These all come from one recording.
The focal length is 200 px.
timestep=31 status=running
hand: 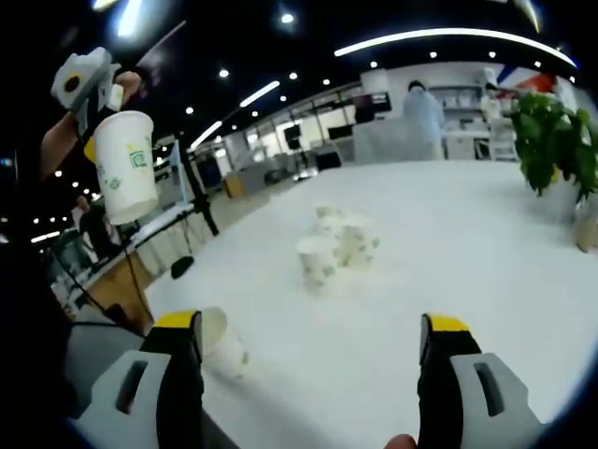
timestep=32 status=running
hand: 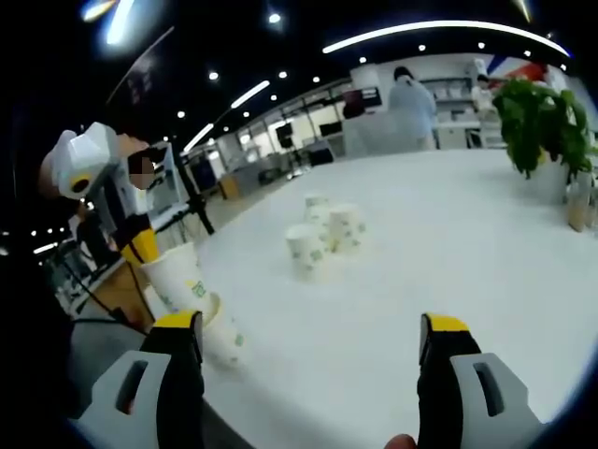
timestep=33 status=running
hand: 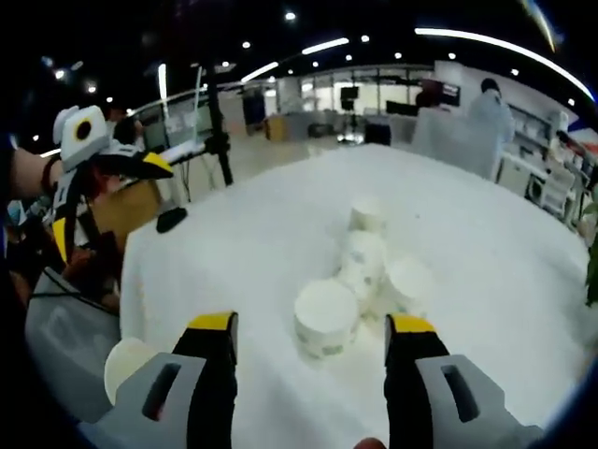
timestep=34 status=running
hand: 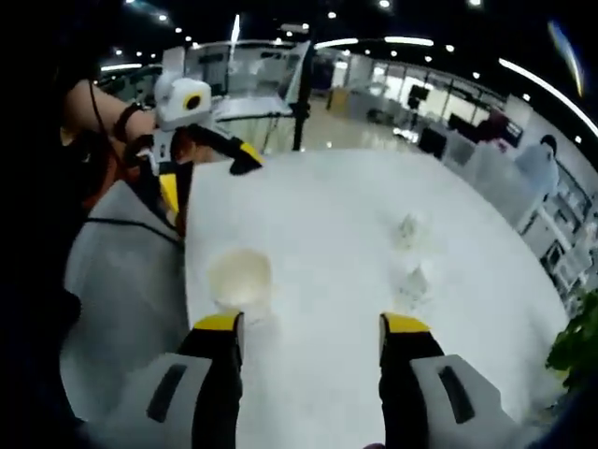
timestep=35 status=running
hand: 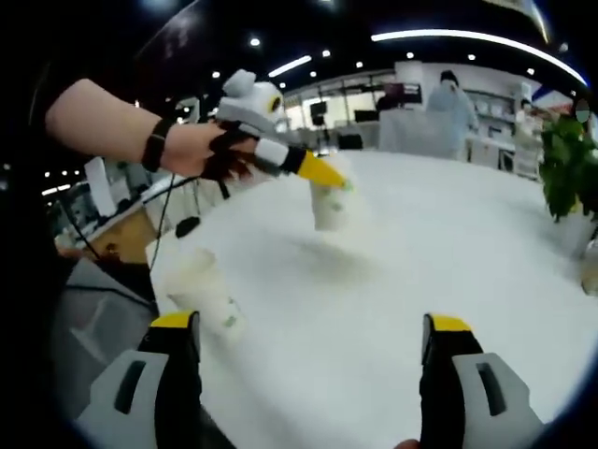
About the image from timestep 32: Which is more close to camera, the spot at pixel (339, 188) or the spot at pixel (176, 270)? The spot at pixel (176, 270)
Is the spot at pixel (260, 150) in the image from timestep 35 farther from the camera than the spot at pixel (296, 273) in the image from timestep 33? No
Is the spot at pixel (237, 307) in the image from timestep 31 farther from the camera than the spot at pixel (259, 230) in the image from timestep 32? No
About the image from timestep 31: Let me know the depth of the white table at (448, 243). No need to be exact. 12 in
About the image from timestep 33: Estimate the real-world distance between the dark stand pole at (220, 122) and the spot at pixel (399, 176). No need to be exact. 25 in
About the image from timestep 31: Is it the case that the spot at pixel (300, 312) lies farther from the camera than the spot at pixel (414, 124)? No
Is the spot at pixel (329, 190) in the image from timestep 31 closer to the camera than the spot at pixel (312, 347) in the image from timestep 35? No
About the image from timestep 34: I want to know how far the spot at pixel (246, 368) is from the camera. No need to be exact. 8 in
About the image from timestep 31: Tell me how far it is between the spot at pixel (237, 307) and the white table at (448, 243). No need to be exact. 16 in
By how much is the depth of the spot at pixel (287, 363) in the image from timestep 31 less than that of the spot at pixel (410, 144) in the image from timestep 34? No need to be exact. 153 in
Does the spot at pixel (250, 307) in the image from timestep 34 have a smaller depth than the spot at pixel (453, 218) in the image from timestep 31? Yes
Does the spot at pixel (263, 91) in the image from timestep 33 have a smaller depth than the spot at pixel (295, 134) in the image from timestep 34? No
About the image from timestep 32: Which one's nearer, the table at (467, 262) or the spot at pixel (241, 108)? The table at (467, 262)
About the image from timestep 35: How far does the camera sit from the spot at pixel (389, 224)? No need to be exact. 15 in
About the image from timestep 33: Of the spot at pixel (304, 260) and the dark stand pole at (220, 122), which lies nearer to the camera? The spot at pixel (304, 260)
